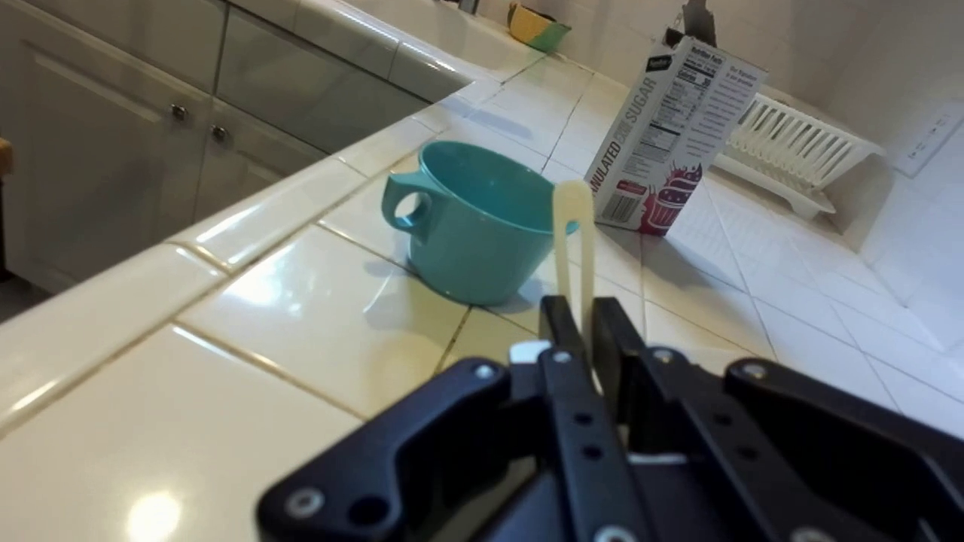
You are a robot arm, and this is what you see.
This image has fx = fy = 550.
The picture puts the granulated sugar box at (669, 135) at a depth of 465 millimeters.
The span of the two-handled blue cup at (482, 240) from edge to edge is 92 millimeters.
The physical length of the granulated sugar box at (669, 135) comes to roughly 164 millimeters.
